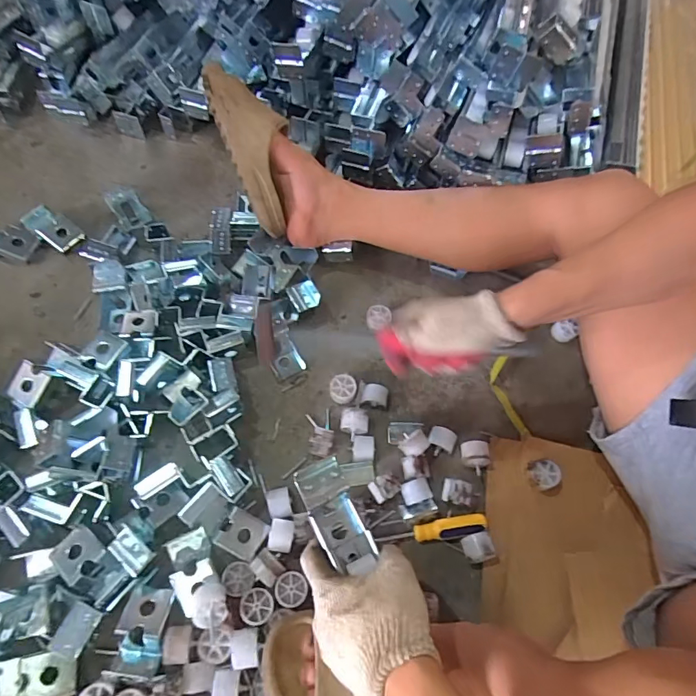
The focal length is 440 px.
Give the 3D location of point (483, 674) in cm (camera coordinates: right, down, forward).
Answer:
(11.9, 28.7, 39.1)

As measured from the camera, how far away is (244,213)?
713 millimetres

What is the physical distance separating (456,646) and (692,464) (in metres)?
0.284

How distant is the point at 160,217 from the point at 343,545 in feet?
1.950

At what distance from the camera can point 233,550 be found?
0.499m

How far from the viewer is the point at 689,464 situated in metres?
0.429

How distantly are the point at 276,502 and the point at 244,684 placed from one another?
7.00 inches

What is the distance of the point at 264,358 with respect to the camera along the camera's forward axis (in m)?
0.625

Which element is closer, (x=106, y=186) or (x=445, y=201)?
(x=445, y=201)

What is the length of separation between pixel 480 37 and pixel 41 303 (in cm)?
73.7

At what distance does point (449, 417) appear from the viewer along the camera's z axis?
609 mm

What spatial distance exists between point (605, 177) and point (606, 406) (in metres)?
0.283

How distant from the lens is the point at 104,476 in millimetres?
505

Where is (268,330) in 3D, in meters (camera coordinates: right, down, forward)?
(-0.112, -0.024, 0.627)

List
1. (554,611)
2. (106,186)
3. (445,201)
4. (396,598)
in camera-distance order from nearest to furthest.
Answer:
(396,598)
(554,611)
(445,201)
(106,186)

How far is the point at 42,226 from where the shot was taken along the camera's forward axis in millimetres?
690

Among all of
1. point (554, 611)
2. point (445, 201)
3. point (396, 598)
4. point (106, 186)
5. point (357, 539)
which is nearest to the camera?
point (396, 598)

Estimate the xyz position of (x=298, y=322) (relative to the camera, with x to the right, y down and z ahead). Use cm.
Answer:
(-7.3, -3.8, 65.9)

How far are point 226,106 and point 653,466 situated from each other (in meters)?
0.677

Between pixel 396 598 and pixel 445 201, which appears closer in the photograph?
pixel 396 598

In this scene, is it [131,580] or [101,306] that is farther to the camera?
[101,306]

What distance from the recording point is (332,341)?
0.656 metres

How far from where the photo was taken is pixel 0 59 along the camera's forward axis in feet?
2.798
